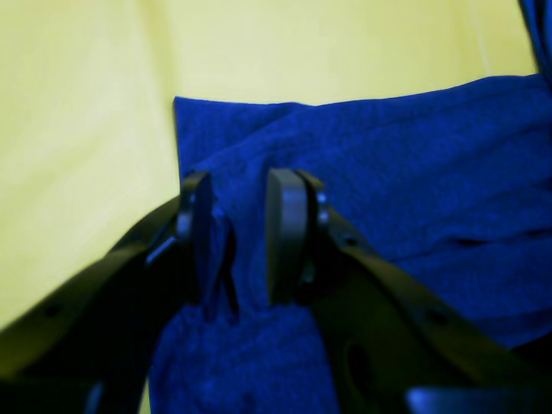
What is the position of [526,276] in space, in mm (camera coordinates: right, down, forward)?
(196, 55, 259)

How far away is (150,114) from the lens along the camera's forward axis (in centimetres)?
18.4

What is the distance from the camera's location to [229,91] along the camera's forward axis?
0.200 meters

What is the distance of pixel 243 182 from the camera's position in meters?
0.193

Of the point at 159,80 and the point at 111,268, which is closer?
the point at 111,268

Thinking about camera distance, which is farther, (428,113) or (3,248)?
(428,113)

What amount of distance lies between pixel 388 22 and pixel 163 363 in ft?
0.923

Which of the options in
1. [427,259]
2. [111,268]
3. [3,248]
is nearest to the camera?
[111,268]

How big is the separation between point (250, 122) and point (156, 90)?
0.200ft

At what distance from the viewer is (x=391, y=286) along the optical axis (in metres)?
0.068

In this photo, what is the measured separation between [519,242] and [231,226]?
0.230m

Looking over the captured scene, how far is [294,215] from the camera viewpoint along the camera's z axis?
0.298 ft

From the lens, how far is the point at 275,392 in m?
0.193

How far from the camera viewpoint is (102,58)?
0.178 meters

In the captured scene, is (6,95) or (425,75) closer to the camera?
(6,95)

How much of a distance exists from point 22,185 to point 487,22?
36.3cm

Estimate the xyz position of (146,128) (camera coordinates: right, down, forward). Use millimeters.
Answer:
(-78, -47, 182)

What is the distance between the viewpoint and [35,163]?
0.162 metres

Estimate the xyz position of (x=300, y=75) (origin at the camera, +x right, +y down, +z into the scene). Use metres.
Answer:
(0.016, -0.090, 0.217)

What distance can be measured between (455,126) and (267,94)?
0.488 feet

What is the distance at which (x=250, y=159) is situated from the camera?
196 millimetres

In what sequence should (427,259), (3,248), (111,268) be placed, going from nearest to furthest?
(111,268) < (3,248) < (427,259)

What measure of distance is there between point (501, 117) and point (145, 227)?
0.292m
